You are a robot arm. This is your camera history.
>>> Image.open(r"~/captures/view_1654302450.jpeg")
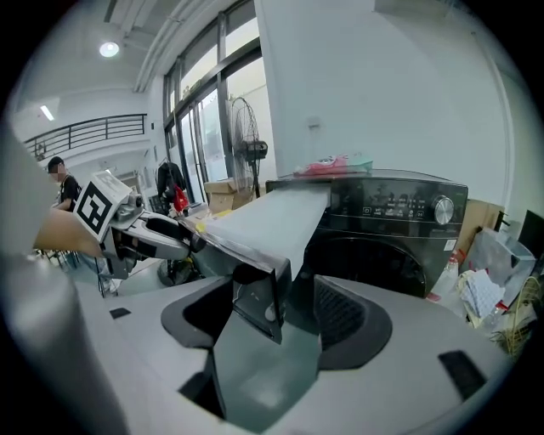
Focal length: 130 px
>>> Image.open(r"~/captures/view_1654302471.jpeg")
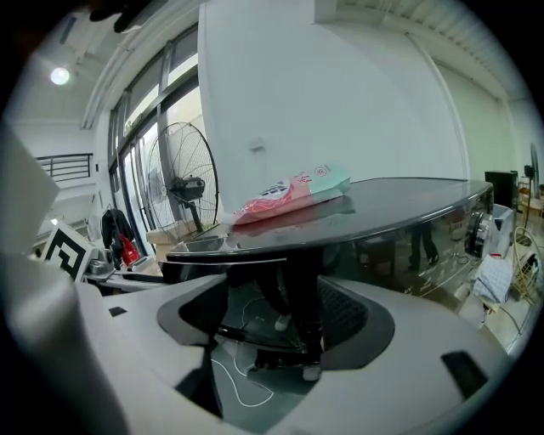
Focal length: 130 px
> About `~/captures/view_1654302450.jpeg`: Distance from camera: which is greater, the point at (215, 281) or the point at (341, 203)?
The point at (341, 203) is farther.
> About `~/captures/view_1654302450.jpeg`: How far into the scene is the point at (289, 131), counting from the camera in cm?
97.3 centimetres.
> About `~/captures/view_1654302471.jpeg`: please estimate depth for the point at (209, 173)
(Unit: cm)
I'd say 122.6 centimetres.
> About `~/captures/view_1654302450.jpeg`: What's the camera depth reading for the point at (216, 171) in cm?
I'd estimate 205.5 centimetres.
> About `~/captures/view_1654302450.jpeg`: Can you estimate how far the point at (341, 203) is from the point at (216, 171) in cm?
I'd say 220.5 centimetres.
